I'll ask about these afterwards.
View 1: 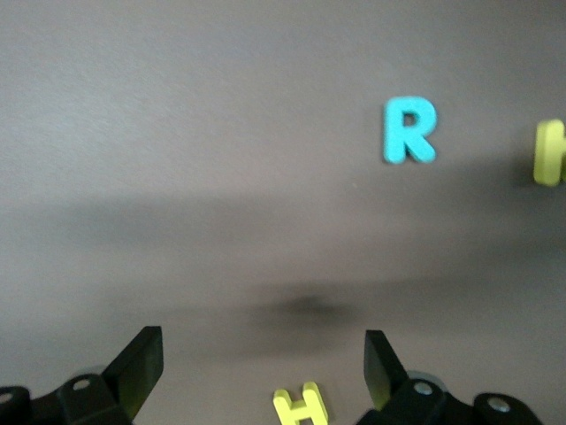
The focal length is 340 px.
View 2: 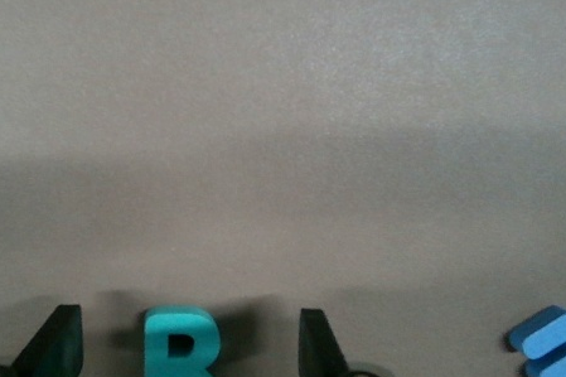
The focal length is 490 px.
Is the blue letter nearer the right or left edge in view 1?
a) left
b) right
b)

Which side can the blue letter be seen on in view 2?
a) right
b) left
b)

